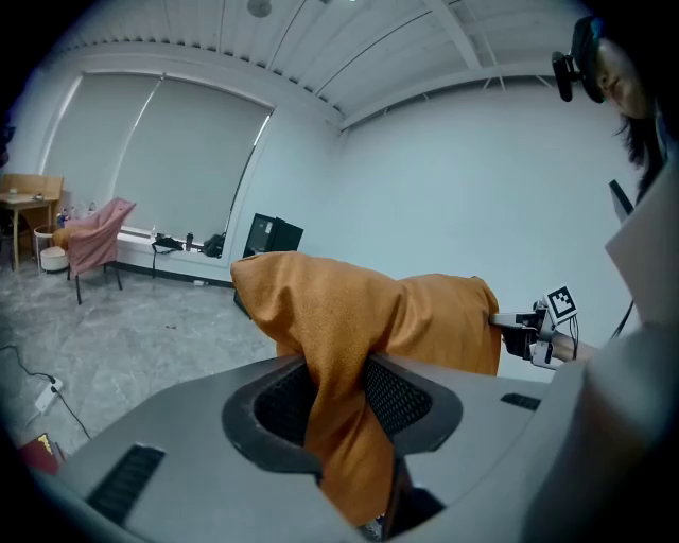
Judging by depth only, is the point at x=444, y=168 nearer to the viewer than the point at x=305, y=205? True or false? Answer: true
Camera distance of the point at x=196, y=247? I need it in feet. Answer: approximately 5.4 feet
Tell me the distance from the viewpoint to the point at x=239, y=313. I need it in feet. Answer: approximately 5.0 feet
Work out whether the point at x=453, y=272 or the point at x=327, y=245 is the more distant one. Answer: the point at x=327, y=245
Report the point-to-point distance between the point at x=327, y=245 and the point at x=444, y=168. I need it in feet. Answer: approximately 4.5 feet
